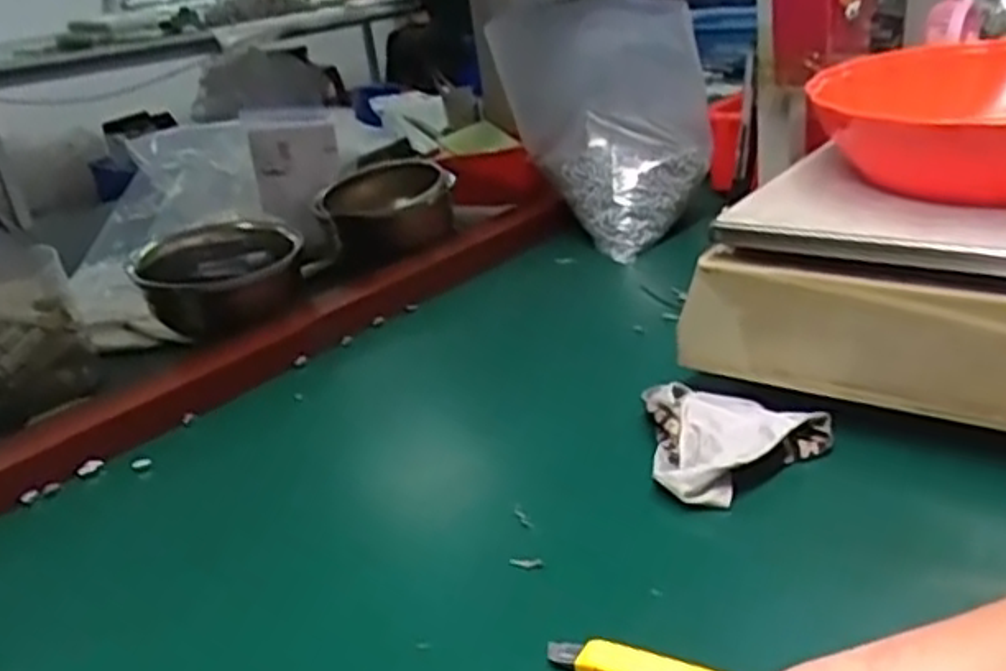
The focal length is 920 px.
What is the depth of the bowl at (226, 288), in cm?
71.8
